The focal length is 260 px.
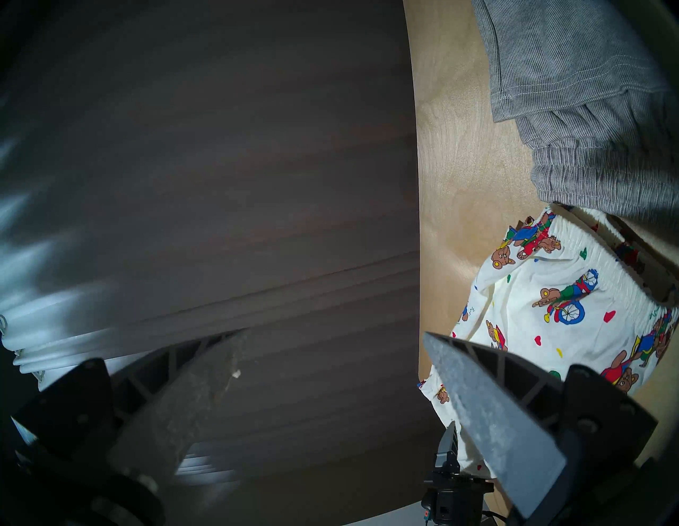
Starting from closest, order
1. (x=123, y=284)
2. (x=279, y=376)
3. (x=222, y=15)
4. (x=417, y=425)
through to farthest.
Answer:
(x=222, y=15), (x=123, y=284), (x=279, y=376), (x=417, y=425)

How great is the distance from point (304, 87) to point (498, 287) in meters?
0.753

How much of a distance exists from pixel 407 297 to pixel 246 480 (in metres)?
1.990

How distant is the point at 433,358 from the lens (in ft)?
0.331

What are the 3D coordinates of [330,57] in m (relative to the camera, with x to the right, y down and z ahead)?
(-0.015, -0.594, 0.688)

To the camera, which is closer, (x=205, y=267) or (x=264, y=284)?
(x=205, y=267)

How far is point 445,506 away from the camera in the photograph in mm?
312

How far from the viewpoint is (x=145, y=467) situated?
50mm

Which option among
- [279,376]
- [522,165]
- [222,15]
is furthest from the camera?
[279,376]

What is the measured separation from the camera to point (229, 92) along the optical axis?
0.678 meters

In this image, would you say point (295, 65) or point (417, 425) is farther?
point (417, 425)

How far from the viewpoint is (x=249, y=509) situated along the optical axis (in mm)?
1600

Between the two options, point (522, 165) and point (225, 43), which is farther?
point (225, 43)

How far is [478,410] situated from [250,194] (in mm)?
873

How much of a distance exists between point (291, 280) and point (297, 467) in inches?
65.38

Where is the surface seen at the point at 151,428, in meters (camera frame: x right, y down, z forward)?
(-0.046, 0.042, 0.055)

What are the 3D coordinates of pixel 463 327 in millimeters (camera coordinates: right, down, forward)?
(168, 88, 329)

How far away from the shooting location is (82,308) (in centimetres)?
90.6

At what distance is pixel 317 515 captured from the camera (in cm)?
154.0

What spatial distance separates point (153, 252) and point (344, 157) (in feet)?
2.455

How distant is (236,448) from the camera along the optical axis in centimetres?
151.9

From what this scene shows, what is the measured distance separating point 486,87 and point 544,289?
0.647ft

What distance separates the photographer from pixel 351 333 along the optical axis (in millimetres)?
1218
